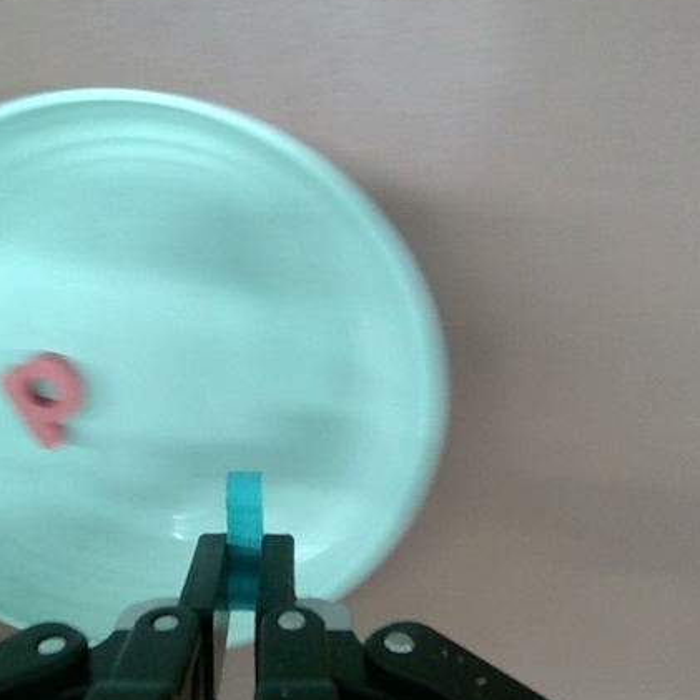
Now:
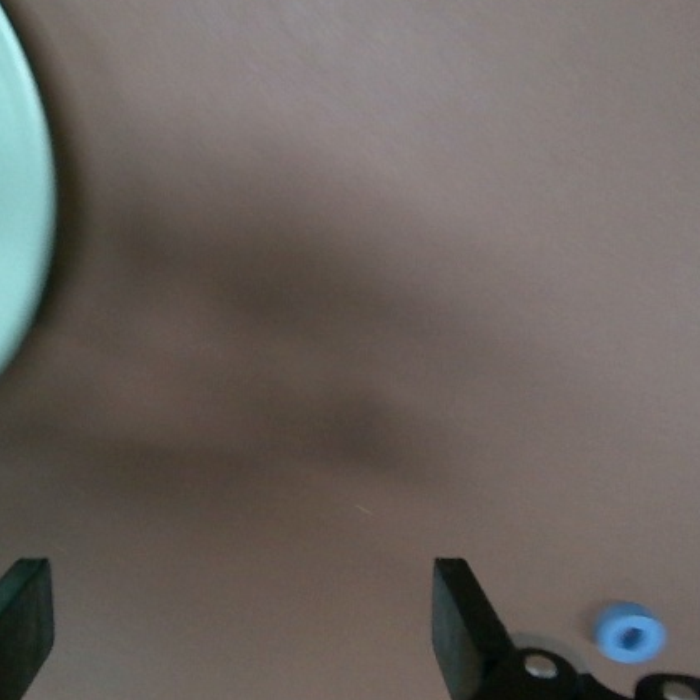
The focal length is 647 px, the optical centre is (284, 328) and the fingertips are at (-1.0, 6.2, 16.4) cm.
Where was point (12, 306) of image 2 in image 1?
[420, 449]
